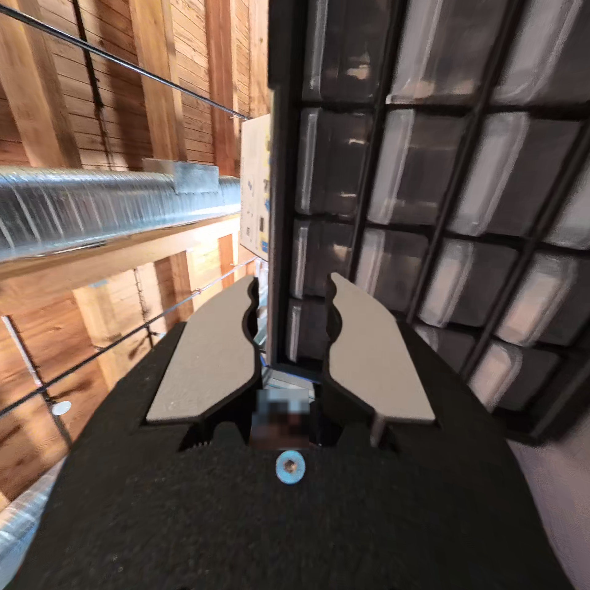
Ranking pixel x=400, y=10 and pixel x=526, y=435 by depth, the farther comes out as pixel x=526, y=435.
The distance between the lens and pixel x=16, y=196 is four feet.
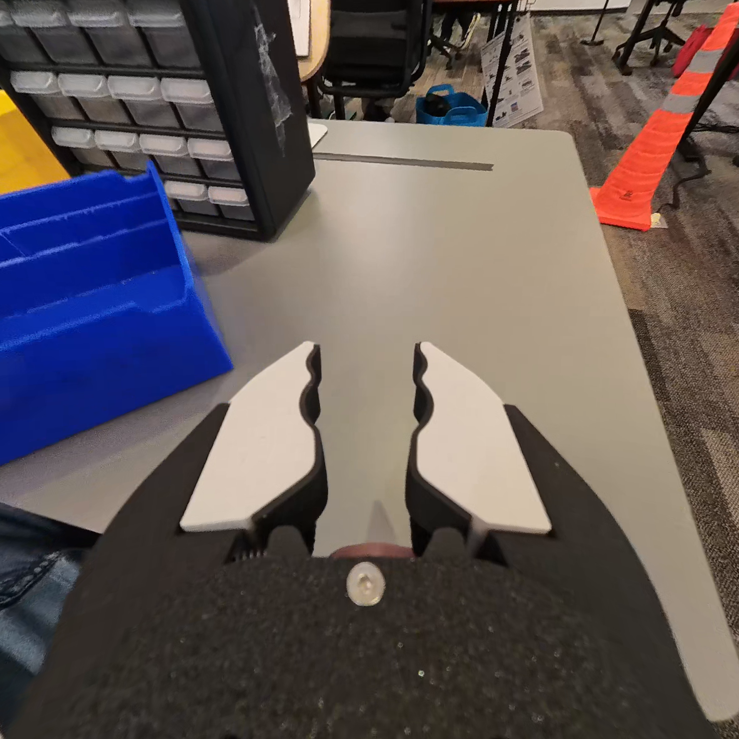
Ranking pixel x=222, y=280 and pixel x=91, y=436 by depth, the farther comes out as pixel x=222, y=280.
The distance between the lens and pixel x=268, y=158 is one foot.
